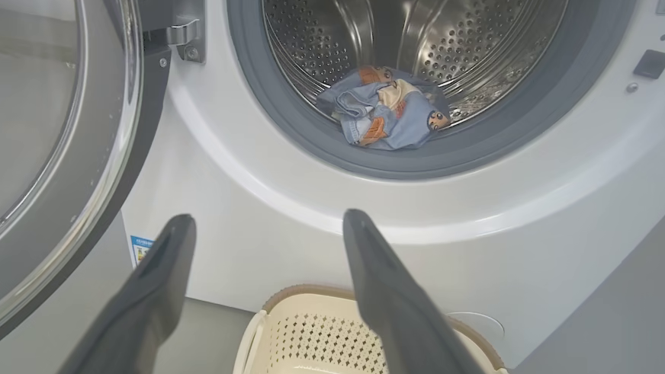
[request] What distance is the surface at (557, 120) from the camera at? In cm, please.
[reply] about 36.0 cm
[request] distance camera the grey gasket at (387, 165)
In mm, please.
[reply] about 399 mm
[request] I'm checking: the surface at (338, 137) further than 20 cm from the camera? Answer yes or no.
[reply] yes
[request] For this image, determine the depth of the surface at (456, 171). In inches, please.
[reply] about 15.5 in
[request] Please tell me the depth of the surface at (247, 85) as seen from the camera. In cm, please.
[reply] about 34.9 cm
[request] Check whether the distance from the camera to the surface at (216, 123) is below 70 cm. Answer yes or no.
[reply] yes
